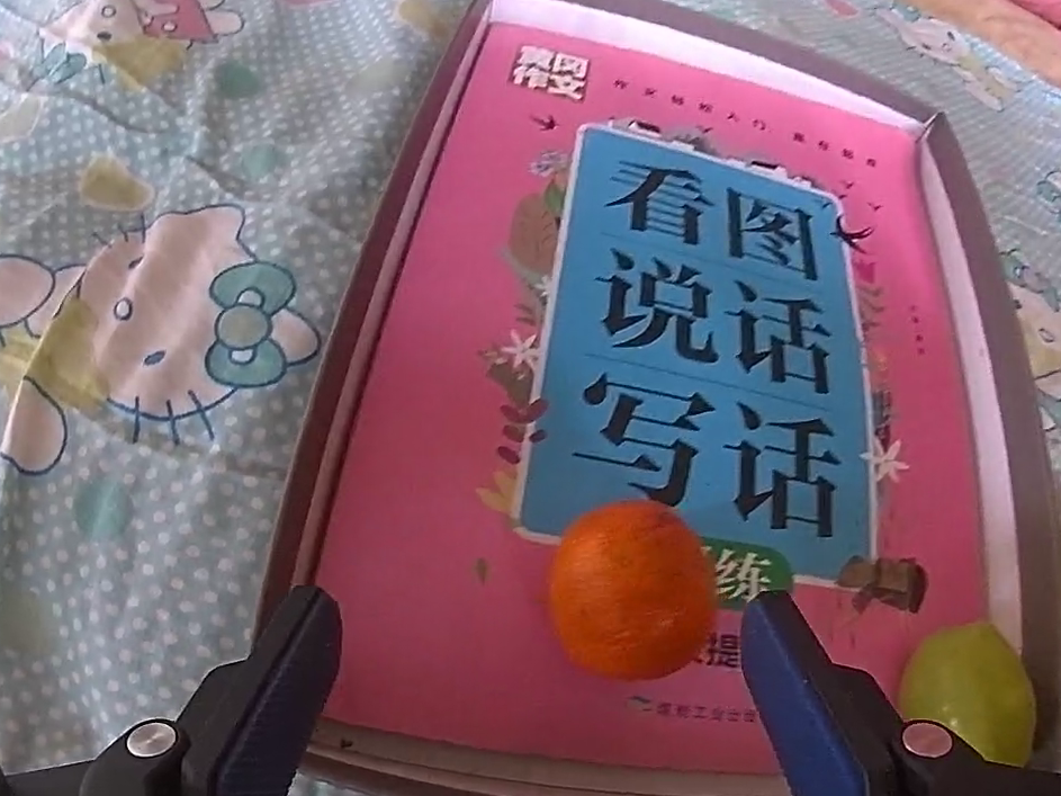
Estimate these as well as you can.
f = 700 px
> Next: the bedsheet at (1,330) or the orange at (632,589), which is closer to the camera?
orange
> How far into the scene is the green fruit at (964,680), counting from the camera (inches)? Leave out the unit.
6.0
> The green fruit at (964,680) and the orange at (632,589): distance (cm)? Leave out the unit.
10.0
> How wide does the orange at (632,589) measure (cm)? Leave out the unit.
3.8
